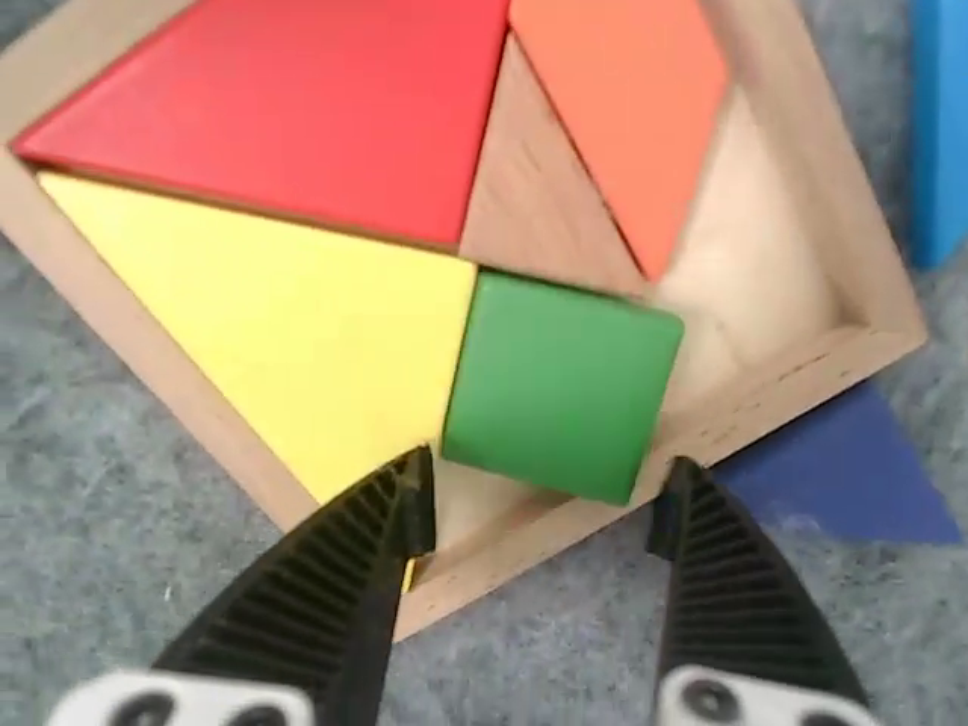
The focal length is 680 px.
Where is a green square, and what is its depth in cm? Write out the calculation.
Position in the image: (558, 387)
Endpoints: (459, 361), (657, 413)
Apparent size = √((657 − 459)² + (413 − 361)²) = 205 px
Physical size ≈ 3.7 cm
Distance from the camera = focal length × physical size / apparent size = 680 × 3.7 / 205 = 12.3 cm
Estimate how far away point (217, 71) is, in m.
0.107
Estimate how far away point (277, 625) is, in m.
0.086
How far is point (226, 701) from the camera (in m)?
0.072
